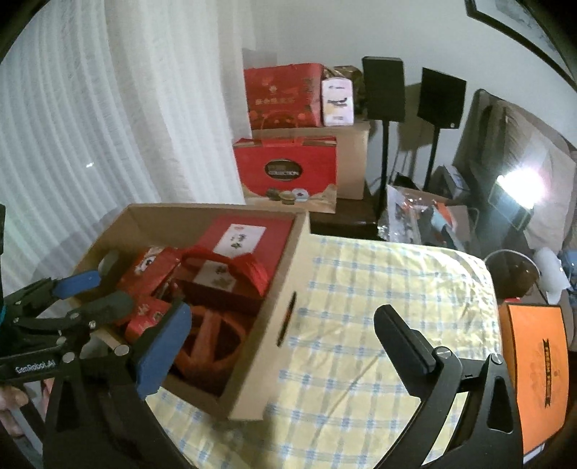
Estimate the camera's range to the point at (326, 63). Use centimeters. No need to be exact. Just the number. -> 69
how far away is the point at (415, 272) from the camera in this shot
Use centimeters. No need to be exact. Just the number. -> 32
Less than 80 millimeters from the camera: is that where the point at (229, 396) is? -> No.
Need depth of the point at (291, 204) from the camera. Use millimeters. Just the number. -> 742
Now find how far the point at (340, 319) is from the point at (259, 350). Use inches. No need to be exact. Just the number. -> 6
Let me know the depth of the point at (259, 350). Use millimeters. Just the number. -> 160
